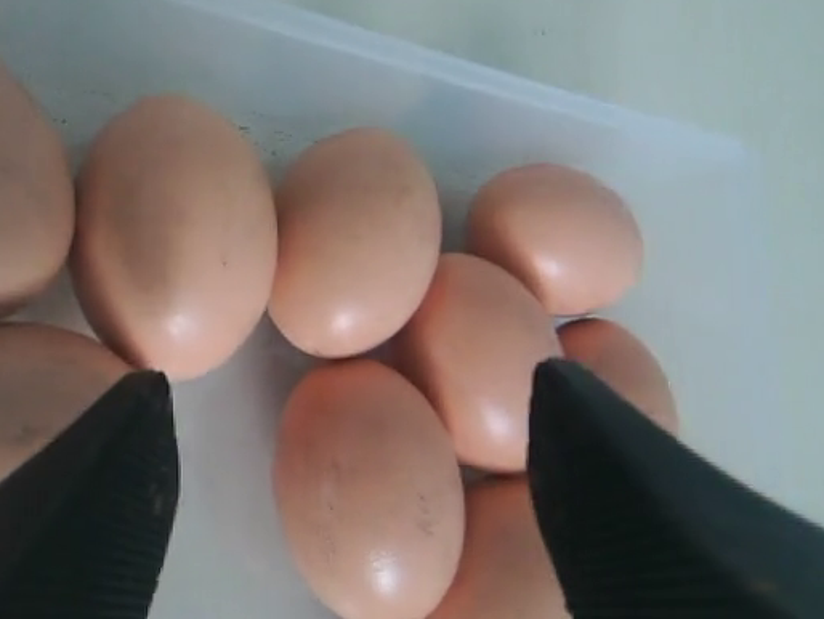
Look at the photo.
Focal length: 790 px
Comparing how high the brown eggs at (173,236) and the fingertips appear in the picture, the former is higher.
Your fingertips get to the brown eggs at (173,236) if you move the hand 0.03 m left, 0.02 m up and 0.03 m forward.
